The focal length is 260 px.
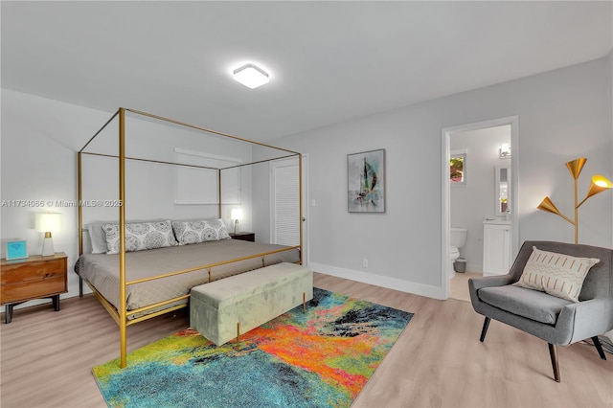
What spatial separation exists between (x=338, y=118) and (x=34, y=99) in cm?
382

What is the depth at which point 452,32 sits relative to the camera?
195 cm

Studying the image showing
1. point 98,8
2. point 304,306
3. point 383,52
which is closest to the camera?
point 98,8

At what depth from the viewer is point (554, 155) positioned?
2.51 metres

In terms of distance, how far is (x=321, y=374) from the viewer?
181cm

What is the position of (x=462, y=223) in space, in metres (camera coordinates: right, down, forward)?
(2.73, 0.34, 4.47)

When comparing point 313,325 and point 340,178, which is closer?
point 313,325

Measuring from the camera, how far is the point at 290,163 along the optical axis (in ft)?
15.9

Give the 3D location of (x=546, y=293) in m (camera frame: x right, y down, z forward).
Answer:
(1.90, 0.71, 2.02)

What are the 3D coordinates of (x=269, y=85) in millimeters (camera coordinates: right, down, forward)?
(-409, -1310, 2828)

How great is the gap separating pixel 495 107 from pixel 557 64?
22.1 inches

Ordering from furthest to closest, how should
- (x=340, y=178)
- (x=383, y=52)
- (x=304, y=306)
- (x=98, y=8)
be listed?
1. (x=340, y=178)
2. (x=304, y=306)
3. (x=383, y=52)
4. (x=98, y=8)

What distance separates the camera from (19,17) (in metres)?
1.78

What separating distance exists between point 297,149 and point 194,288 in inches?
126

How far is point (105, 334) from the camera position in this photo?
7.70ft

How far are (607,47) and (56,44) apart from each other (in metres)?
4.59

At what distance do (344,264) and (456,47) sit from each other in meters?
3.10

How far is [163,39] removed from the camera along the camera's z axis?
2016mm

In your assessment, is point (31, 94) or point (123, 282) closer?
point (123, 282)

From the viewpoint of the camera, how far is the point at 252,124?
4168 mm

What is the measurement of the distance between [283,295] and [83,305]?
2471 millimetres

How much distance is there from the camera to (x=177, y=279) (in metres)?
2.17
